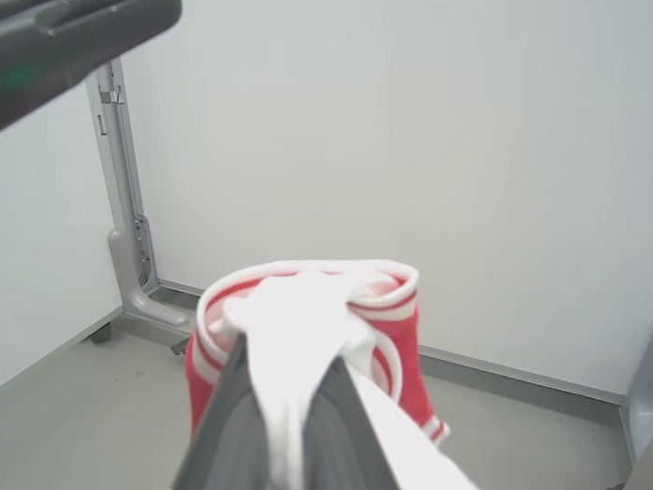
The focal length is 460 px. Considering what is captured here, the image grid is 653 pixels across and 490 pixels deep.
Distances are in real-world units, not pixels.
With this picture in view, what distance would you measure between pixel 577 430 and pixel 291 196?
2.017 ft

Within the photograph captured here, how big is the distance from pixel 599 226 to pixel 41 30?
0.728 metres

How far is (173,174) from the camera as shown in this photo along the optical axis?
900mm

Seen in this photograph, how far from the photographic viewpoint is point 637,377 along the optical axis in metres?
0.725

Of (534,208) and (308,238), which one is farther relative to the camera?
(308,238)

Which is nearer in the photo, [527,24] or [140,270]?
[527,24]

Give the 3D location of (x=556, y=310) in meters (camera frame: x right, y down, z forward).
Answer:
(0.351, 0.101, 0.739)

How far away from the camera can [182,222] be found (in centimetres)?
94.0

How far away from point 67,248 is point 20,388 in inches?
11.97

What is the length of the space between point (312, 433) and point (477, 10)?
2.231 feet

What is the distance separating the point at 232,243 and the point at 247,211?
3.29 inches

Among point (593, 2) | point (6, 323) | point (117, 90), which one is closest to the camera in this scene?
point (593, 2)

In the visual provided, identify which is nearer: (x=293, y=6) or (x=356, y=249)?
(x=293, y=6)

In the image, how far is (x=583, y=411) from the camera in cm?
82.0

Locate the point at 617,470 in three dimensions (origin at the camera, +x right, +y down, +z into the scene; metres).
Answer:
(0.432, 0.337, 0.708)

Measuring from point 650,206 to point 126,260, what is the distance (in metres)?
0.858

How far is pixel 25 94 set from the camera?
0.312 ft

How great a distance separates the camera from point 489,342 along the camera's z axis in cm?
79.8

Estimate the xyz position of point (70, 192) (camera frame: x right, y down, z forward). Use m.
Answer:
(-0.445, -0.091, 0.746)

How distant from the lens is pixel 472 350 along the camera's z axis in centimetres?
81.5

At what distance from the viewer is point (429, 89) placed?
0.683 metres

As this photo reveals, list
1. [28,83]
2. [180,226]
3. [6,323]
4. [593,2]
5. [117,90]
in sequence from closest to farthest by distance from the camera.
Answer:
[28,83] < [593,2] < [6,323] < [117,90] < [180,226]

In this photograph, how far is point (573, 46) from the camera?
0.609 meters
